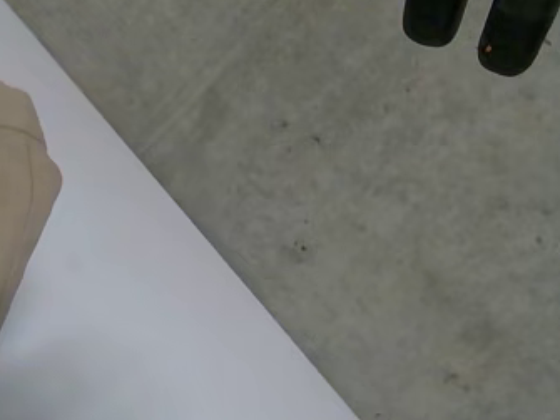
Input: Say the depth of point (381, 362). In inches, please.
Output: Around 28.0 inches.
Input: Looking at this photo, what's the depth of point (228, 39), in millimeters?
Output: Around 725 millimeters.
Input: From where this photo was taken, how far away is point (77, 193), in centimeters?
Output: Around 60.7 centimeters.
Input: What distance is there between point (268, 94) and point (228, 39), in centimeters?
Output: Around 7.7 centimeters.
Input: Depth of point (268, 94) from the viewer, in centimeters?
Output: Around 71.8 centimeters.
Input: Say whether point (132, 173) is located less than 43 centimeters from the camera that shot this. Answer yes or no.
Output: No.
